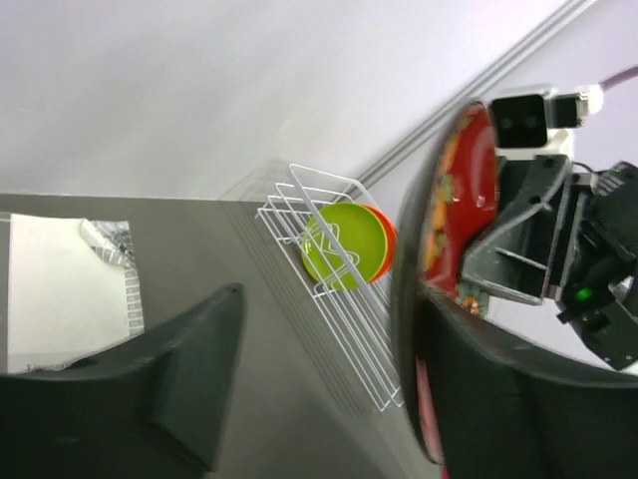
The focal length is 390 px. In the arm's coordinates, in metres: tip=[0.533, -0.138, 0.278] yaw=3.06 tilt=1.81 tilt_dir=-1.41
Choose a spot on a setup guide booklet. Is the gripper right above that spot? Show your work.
Setup guide booklet: pixel (70, 288)
Going straight down, the gripper lands at: (326, 290)
Gap right in the image ≈ -0.085 m
Gap up in the image ≈ 0.135 m
Image right, in the arm's axes = (cos(yaw), sin(yaw)) = (cos(3.06), sin(3.06)) = (-0.997, 0.082)
Image up, in the arm's axes = (-sin(yaw), cos(yaw)) = (-0.082, -0.997)
Move = gap right × image right + gap up × image up = -0.085 × (-0.997, 0.082) + 0.135 × (-0.082, -0.997) = (0.074, -0.142) m
Goal = tip + move = (0.533, -0.138) + (0.074, -0.142) = (0.607, -0.280) m
Distance to move = √(0.074² + (-0.142)²) = 0.160 m
Lined up (within 0.02 m)? 0.160 ≥ 0.02, so no
